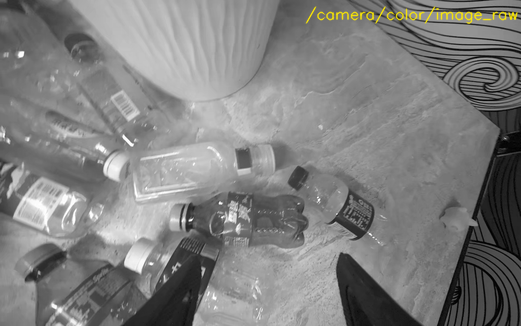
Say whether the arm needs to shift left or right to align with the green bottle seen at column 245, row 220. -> left
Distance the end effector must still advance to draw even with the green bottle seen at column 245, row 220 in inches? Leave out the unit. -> 3.7
